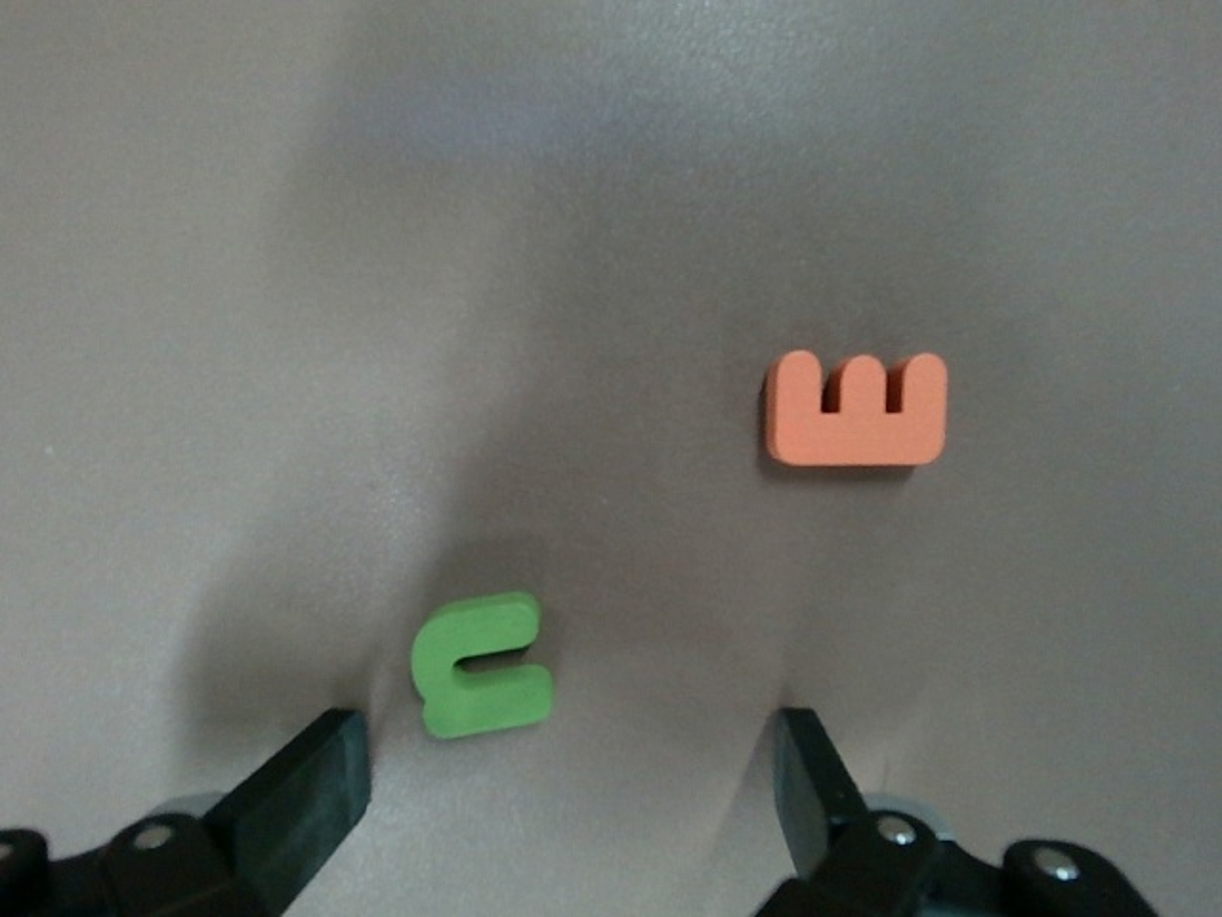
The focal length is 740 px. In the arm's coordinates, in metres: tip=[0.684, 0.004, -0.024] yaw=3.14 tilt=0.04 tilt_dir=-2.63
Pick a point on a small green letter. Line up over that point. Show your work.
Small green letter: at (503, 698)
Going straight down, the gripper lands at: (570, 746)
Gap right in the image ≈ -0.011 m
Gap up in the image ≈ 0.021 m
Image right, in the arm's axes = (cos(yaw), sin(yaw)) = (cos(3.14), sin(3.14)) = (-1.000, 0.002)
Image up, in the arm's axes = (-sin(yaw), cos(yaw)) = (-0.002, -1.000)
Move = gap right * image right + gap up * image up = -0.011 * (-1.000, 0.002) + 0.021 * (-0.002, -1.000) = (0.011, -0.021) m
Goal = tip + move = (0.684, 0.004) + (0.011, -0.021) = (0.695, -0.017) m
Length of the move = sqrt(0.011^2 + (-0.021)^2) = 0.024 m
Lined up before the move (within 0.02 m)? 0.024 >= 0.02, so no
